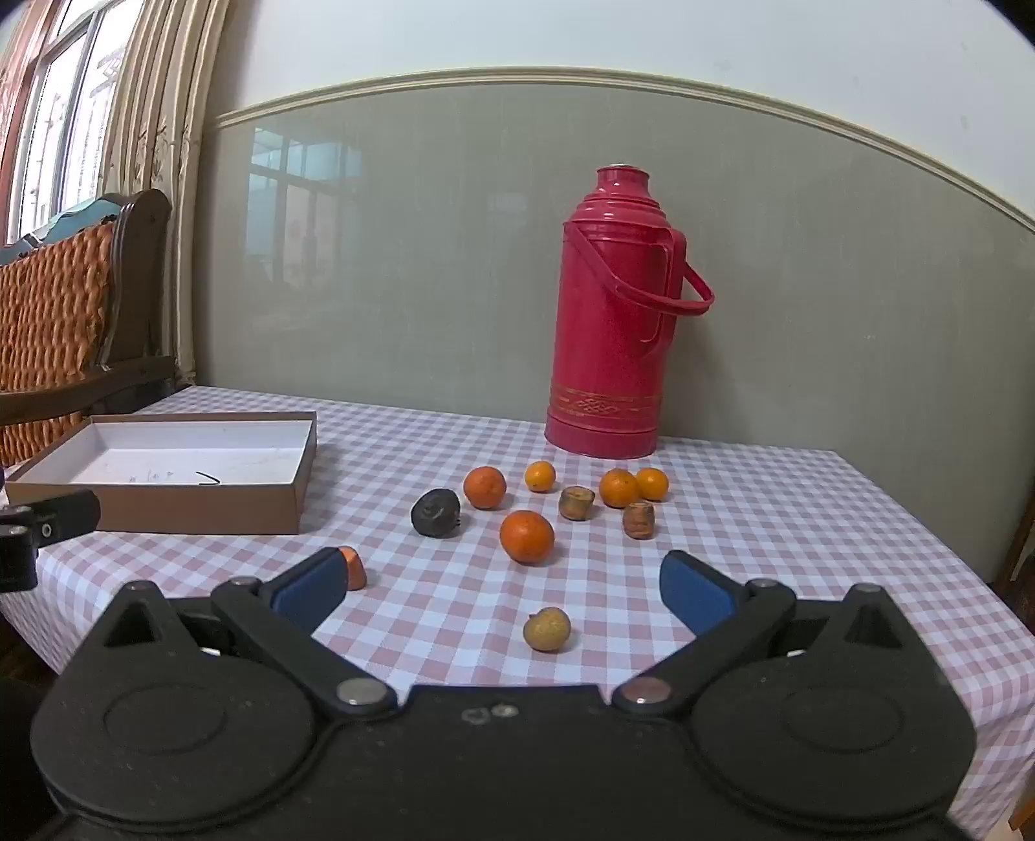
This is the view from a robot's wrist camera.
Seen from the camera, the yellowish fruit at <548, 629> lies at a depth of 263 mm.
A gripper closing on the small orange at <526, 535> needs an opening of about 41 mm.
Measured across, the dark round fruit at <436, 512> comes to 40 mm.
Between the dark round fruit at <436, 512> and the small orange at <526, 535>, the distance is 79 mm.
